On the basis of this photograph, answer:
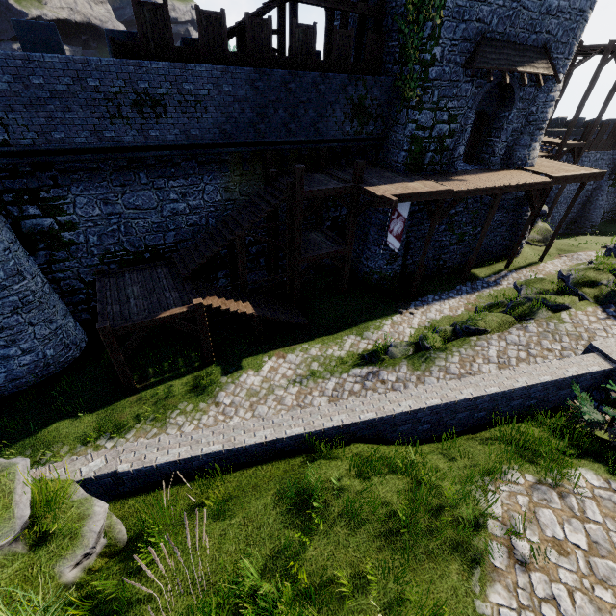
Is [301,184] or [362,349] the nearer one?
[301,184]

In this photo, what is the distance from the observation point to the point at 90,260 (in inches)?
527

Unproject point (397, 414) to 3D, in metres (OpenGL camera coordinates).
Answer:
(1.82, -2.17, -6.29)

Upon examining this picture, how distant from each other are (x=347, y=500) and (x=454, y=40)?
1784cm

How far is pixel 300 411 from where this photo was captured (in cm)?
618

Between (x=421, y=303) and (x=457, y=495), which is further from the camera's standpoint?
(x=421, y=303)

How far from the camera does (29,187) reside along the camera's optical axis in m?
11.0

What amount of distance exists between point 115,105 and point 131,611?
44.6 feet

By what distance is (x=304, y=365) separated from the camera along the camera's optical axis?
12992 mm

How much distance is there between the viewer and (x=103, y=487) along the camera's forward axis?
5.29 meters

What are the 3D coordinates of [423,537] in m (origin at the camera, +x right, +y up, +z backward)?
(1.70, -3.37, -4.52)

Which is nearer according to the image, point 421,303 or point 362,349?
point 362,349

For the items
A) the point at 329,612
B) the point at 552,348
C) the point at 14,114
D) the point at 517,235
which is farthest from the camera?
the point at 517,235

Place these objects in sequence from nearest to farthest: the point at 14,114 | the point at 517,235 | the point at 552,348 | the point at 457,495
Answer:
the point at 457,495 → the point at 14,114 → the point at 552,348 → the point at 517,235

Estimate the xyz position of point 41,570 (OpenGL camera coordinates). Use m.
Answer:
(-3.37, -3.32, -3.90)

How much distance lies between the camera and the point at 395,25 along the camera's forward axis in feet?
48.0

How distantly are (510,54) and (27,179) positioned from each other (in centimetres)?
2111

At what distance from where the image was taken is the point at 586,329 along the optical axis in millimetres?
12125

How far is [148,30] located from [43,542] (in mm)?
14699

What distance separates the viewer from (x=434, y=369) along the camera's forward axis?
11.7 metres

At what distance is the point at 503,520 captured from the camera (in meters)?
4.77

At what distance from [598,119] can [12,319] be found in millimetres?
38057

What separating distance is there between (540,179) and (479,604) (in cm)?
1987
